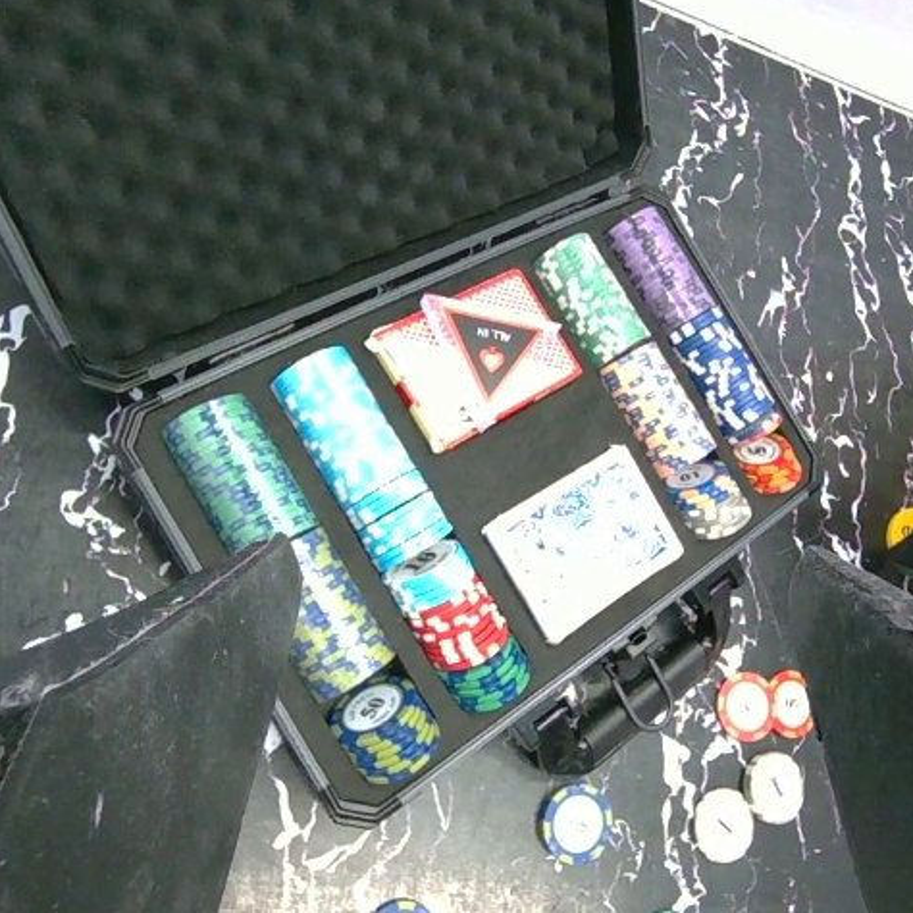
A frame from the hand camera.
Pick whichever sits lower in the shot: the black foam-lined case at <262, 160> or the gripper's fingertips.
The gripper's fingertips are lower in the shot.
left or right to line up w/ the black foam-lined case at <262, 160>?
Left, no doubt.
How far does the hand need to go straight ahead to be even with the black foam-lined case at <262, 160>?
That'd be 10.2 in.
